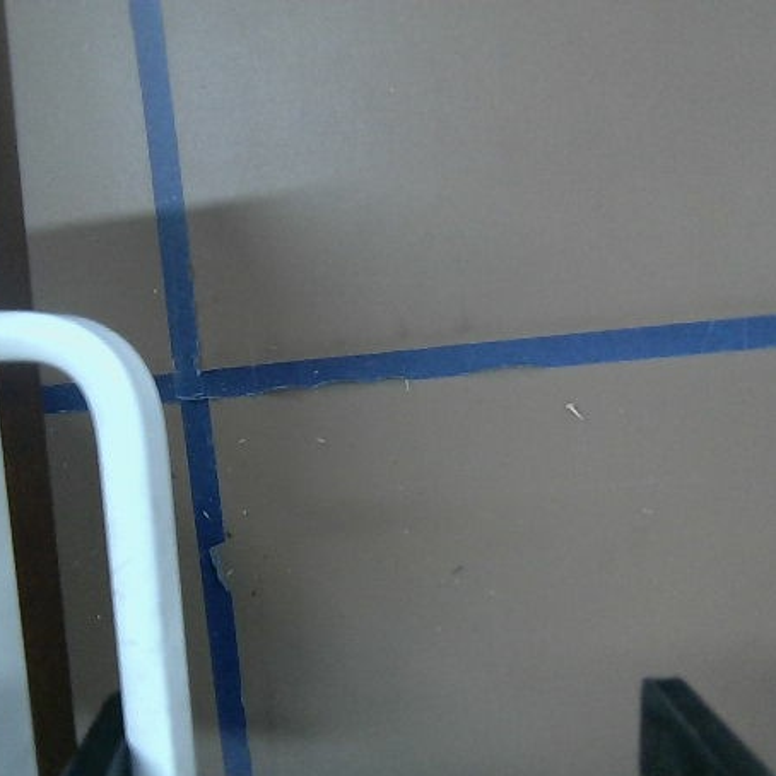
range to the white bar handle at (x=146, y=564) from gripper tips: 65 millimetres.
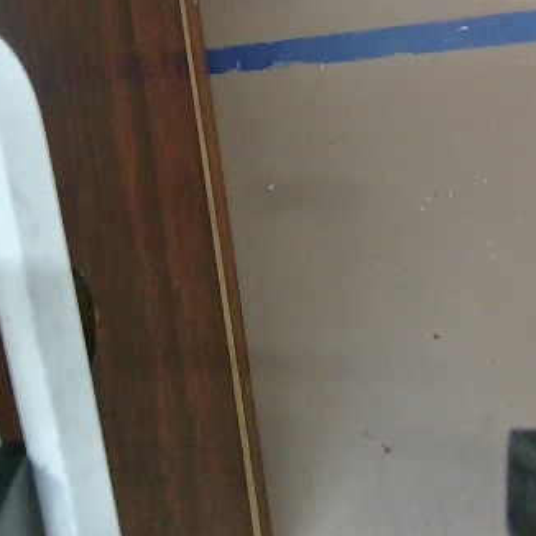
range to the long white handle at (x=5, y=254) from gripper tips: 74 millimetres.
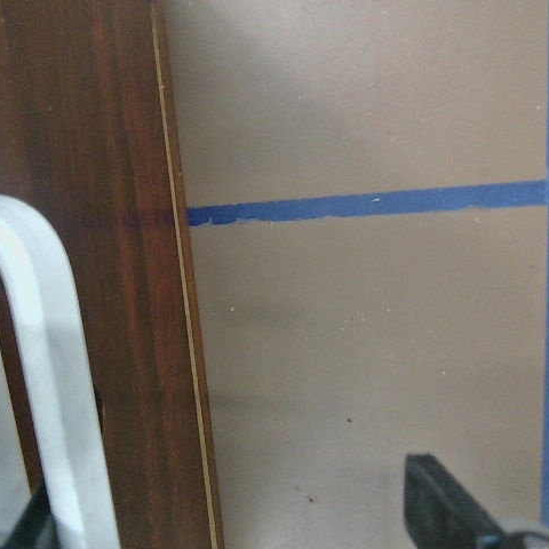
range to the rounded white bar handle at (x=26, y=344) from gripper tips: 81 millimetres.
